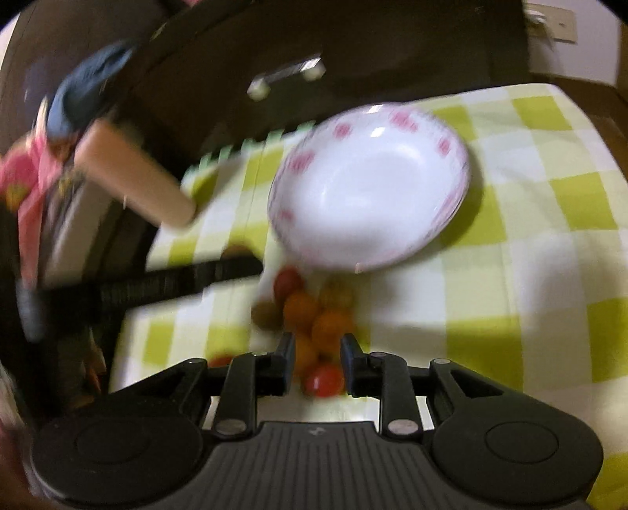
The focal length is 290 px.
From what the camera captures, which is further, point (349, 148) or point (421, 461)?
point (349, 148)

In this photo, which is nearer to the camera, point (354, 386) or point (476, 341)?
point (354, 386)

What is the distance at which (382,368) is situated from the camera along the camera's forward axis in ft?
0.308

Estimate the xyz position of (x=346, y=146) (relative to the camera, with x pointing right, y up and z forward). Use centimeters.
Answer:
(3.2, 13.4, 28.9)

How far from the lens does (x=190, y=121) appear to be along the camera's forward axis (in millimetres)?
369

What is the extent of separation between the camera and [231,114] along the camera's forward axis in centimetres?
35.2

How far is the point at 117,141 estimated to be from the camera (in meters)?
0.253

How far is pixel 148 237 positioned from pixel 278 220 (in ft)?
0.921

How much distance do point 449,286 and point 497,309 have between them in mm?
42

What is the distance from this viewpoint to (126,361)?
325 millimetres

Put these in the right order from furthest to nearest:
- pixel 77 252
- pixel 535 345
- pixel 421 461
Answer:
1. pixel 77 252
2. pixel 535 345
3. pixel 421 461

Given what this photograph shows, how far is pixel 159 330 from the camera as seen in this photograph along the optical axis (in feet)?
1.051

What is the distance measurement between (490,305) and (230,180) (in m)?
0.347

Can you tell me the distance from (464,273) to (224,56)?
34.4 centimetres

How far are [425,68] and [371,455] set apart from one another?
1.120 ft

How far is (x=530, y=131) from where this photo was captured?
0.202 metres

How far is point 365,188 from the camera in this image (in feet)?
0.871

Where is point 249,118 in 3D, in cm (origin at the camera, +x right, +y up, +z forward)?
(-9.2, 21.3, 35.6)

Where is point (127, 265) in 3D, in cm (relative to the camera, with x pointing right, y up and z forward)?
(-29.4, 1.2, 38.7)

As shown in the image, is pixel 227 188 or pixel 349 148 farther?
pixel 227 188

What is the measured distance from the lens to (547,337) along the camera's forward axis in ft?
0.497

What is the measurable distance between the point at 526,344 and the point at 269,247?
9.79 inches

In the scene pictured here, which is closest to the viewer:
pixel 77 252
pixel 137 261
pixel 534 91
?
pixel 534 91
